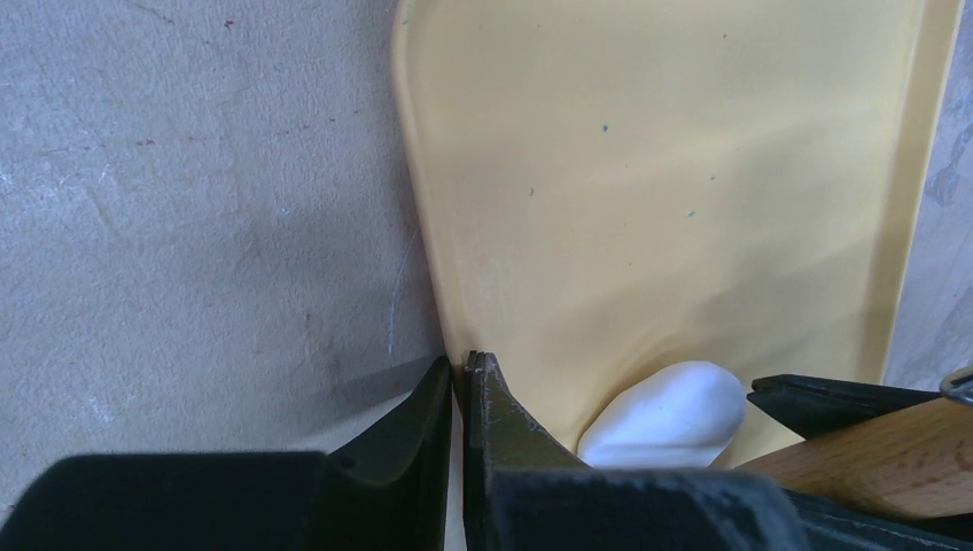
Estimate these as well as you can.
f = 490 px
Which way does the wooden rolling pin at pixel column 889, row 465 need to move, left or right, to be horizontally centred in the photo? left
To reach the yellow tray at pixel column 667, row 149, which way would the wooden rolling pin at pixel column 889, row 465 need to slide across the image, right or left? left
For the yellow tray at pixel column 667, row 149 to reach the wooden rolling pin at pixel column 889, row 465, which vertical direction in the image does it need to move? down
